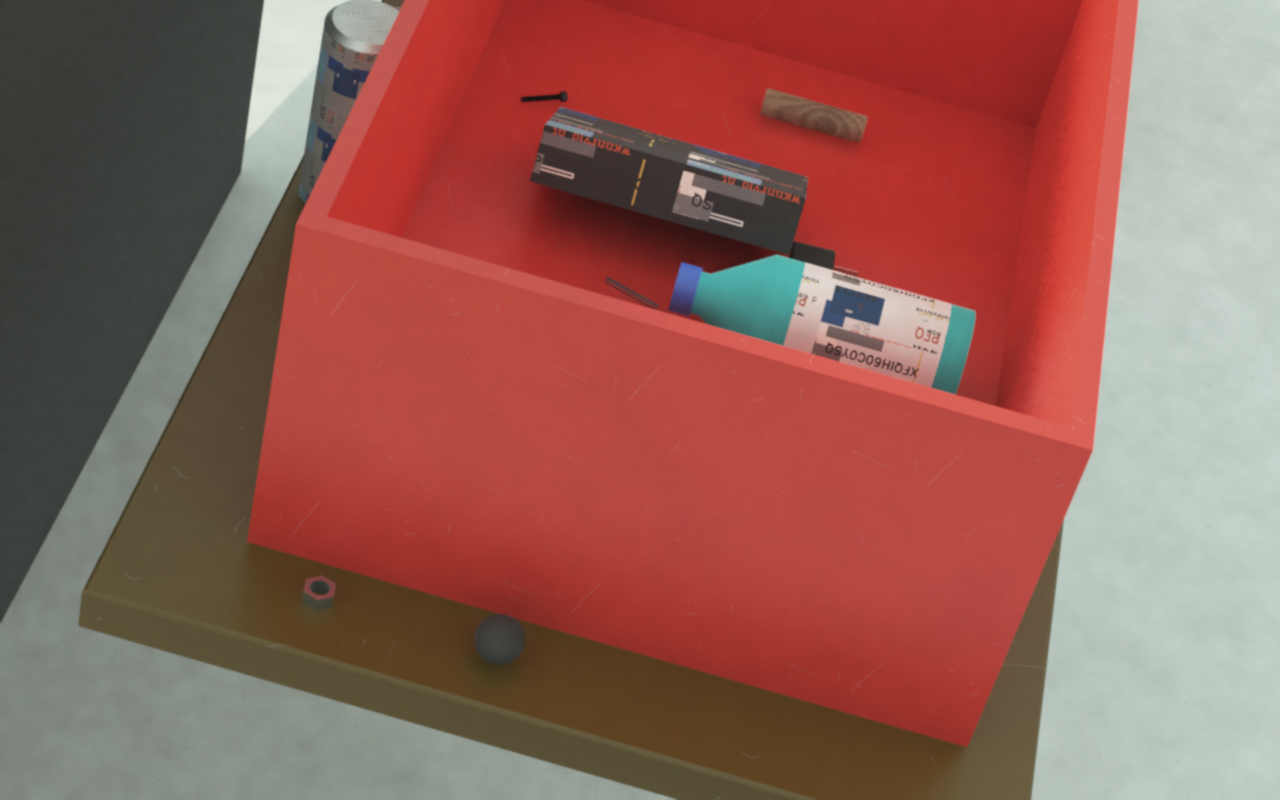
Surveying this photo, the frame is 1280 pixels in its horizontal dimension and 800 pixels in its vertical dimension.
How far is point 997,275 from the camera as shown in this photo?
180.5 cm

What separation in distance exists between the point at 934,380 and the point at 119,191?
0.890m

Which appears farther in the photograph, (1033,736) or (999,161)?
(999,161)

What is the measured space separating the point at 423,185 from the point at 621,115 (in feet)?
0.555

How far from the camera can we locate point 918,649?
4.778 ft

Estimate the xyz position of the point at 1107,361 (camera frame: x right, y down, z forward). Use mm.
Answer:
(476, -39, 2855)

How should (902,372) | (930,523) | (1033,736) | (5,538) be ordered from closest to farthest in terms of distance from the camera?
(930,523), (1033,736), (902,372), (5,538)

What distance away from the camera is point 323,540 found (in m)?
1.488

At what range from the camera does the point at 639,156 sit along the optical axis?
170.4 centimetres

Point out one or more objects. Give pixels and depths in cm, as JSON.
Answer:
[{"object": "cylinder", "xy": [813, 115], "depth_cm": 187.0}]

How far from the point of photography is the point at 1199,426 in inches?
110.52

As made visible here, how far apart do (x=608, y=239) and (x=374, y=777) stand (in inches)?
26.69

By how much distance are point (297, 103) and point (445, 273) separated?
1585mm

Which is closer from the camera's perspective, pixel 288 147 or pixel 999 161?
pixel 999 161

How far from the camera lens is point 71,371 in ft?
7.527

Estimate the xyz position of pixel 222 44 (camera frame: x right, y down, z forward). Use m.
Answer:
(-0.376, -0.320, 2.526)

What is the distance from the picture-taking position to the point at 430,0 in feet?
5.009

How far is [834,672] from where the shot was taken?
1478 millimetres
